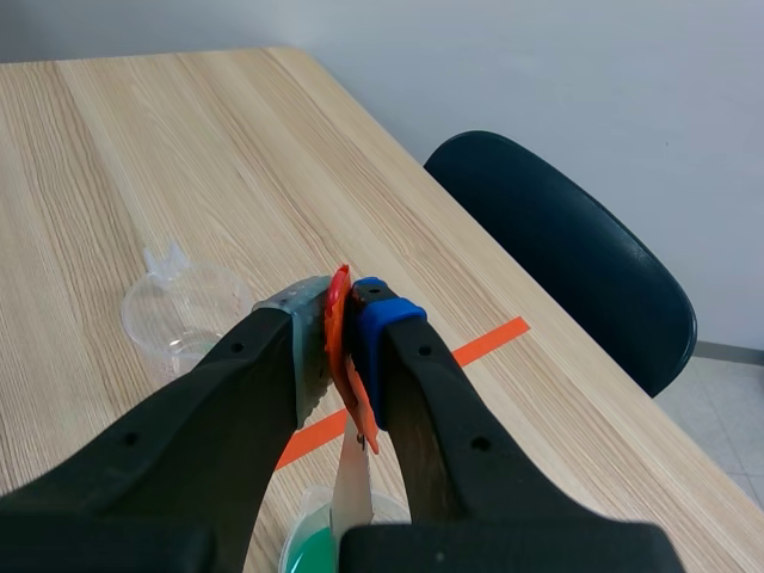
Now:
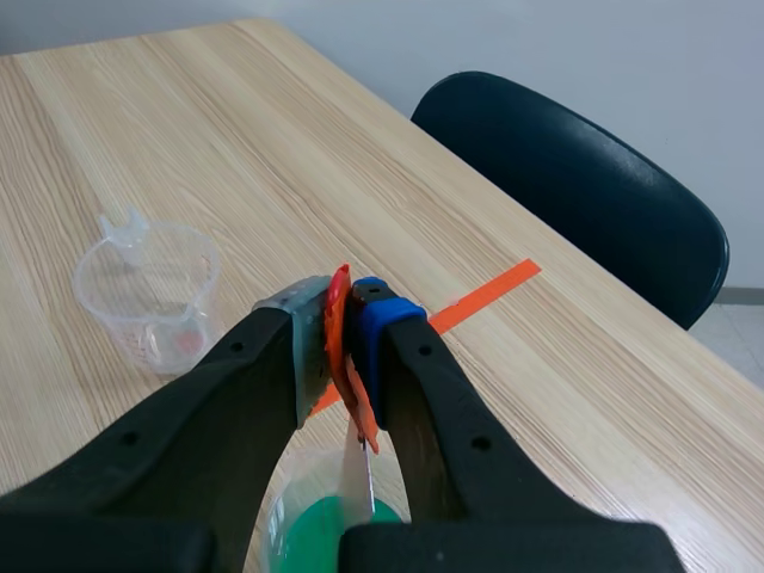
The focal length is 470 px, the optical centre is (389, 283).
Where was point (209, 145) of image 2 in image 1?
[236, 174]
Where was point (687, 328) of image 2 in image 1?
[653, 397]
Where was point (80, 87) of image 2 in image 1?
[118, 102]
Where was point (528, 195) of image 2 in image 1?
[525, 253]
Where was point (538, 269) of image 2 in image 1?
[528, 327]
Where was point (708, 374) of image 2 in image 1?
[668, 441]
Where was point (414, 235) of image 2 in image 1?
[419, 284]
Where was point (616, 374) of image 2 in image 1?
[587, 433]
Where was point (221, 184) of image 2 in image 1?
[246, 215]
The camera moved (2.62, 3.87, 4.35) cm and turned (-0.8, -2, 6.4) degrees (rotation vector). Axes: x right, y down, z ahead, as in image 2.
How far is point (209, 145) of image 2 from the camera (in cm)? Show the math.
Match in image 1: (236, 174)
Lens distortion: small
Without the rotation = (236, 174) rotated by (0.8, 2, -6.4) degrees = (242, 185)
Disparity in y = 185 − 145 = 40 px
Pixels from centre = 185 − 283 = -98 px
Depth = (focal length × move down − pixels from centre × move ahead) ÷ disparity = (470 × 3.87 − (-98) × 4.35) ÷ 40 = (1818.9 − (-426.3)) ÷ 40 = 2245.2 ÷ 40 = 56.1 cm
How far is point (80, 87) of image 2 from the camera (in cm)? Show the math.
Match in image 1: (118, 102)
Lens distortion: small
Without the rotation = (118, 102) rotated by (0.8, 2, -6.4) degrees = (120, 128)
Disparity in y = 128 − 87 = 41 px
Pixels from centre = 128 − 283 = -155 px
Depth = (focal length × move down − pixels from centre × move ahead) ÷ disparity = (470 × 3.87 − (-155) × 4.35) ÷ 41 = (1818.9 − (-674.25)) ÷ 41 = 2493.15 ÷ 41 = 60.8 cm
